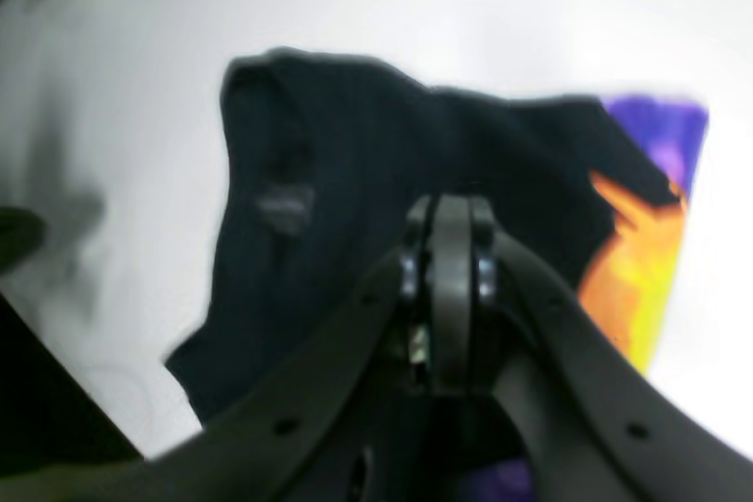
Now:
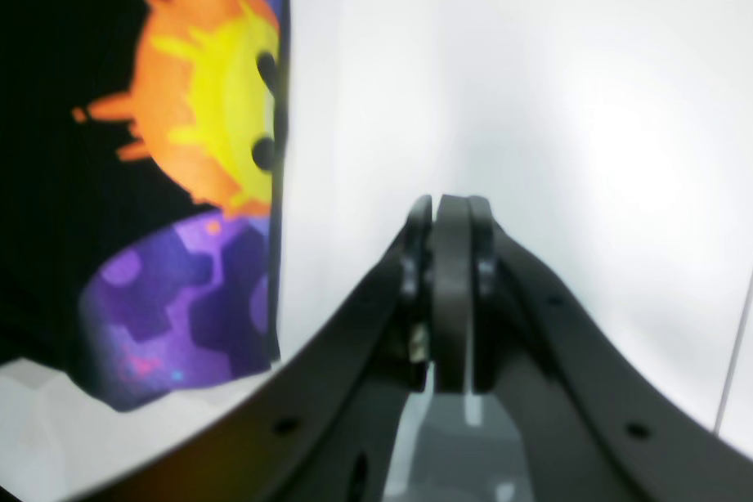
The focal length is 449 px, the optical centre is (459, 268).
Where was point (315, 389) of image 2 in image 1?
on the gripper
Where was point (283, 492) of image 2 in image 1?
on the gripper
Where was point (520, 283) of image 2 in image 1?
on the gripper
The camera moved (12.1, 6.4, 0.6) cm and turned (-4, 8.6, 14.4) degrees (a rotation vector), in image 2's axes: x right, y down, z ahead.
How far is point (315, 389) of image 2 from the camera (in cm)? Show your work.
Same point in image 1: it moves with the camera, so can't triangulate
Depth: about 6.4 cm
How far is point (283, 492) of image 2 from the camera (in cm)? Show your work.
Same point in image 1: it moves with the camera, so can't triangulate
Depth: about 4.8 cm
